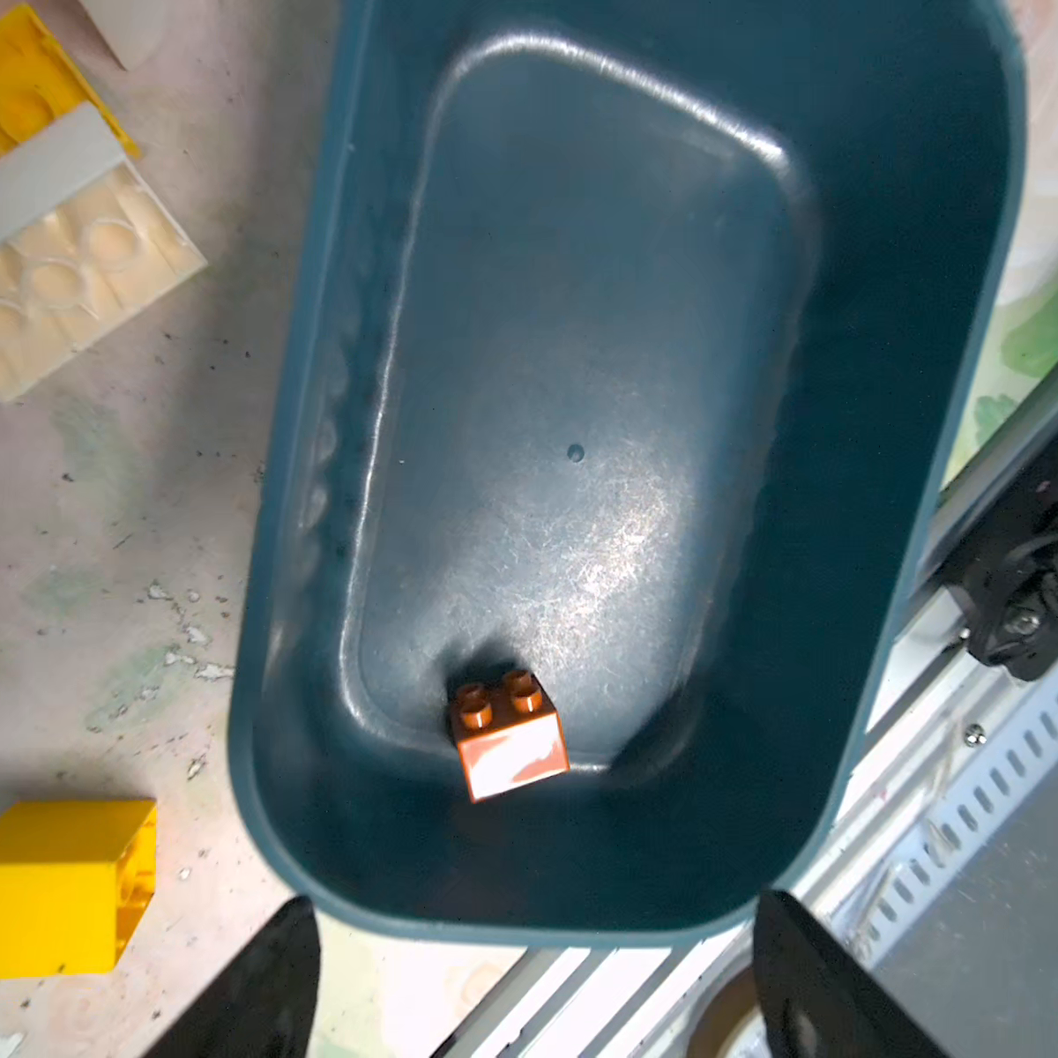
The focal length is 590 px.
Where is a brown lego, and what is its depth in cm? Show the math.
Location: (506, 725)
Edge pixels: (457, 747), (558, 717)
Size in the image = sqrt((558 - 457)**2 + (747 - 717)**2) = 105 px
Real size ~ 3.0 cm
Depth = focal length * real size / size in the image = 590 * 3.0 / 105 = 16.9 cm
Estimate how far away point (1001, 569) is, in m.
0.238
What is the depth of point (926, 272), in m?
0.166
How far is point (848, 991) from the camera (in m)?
0.069
